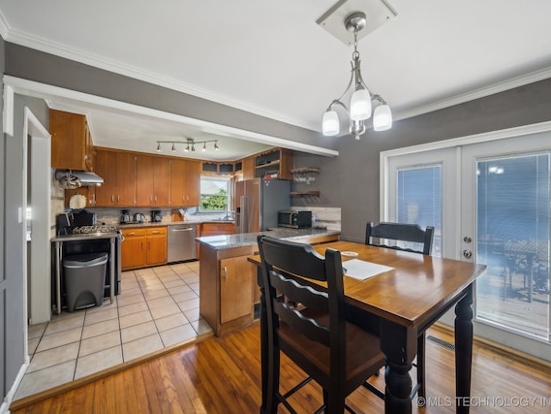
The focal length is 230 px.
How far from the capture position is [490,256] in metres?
2.14

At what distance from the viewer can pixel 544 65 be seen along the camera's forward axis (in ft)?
5.67

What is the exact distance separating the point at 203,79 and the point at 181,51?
355 mm

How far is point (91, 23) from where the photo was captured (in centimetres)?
145

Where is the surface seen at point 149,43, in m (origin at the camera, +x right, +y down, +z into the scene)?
(-0.86, -1.12, 1.61)

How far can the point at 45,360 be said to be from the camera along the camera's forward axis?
1.96 meters

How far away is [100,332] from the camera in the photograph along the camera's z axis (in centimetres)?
239

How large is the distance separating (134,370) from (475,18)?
11.1 ft

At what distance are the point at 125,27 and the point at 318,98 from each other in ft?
5.46

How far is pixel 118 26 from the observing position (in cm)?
147

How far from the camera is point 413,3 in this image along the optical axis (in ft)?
4.07

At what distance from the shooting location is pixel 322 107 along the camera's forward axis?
2.62m

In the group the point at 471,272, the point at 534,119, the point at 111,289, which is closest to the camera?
the point at 471,272

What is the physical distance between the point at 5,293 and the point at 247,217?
2.95 m

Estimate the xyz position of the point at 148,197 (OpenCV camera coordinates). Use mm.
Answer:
(-2608, -202, 4864)

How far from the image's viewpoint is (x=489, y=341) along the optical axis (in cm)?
211

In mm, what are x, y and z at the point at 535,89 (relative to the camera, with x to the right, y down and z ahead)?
(2133, -962, 1839)

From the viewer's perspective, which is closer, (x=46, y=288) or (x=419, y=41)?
(x=419, y=41)

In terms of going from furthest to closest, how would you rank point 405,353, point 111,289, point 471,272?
point 111,289 → point 471,272 → point 405,353

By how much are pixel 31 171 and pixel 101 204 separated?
83.8 inches

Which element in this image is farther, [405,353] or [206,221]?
[206,221]

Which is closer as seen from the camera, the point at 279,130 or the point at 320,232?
the point at 279,130

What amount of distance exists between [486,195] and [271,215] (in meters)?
2.80
